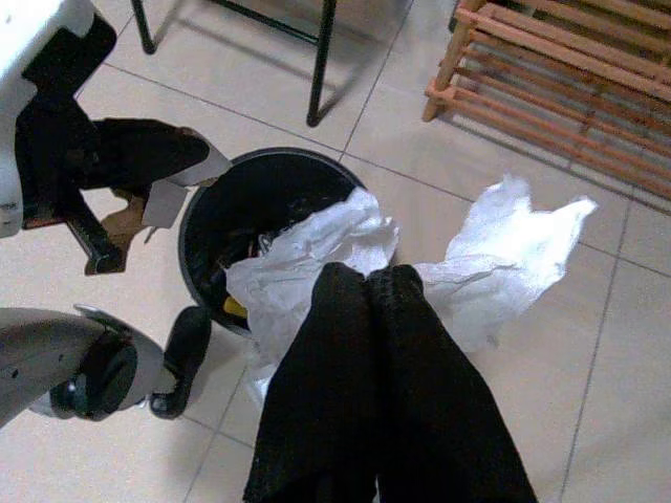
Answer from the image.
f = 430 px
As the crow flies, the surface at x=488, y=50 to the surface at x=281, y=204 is 55.2cm.
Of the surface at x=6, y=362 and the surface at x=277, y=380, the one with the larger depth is the surface at x=6, y=362.
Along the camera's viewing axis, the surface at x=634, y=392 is 69.8cm out.
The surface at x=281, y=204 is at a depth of 66.7cm.
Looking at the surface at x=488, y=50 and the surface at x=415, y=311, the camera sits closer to the surface at x=415, y=311.
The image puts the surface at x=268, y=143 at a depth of 80.8cm.
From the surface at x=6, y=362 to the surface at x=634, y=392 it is 84.3cm.
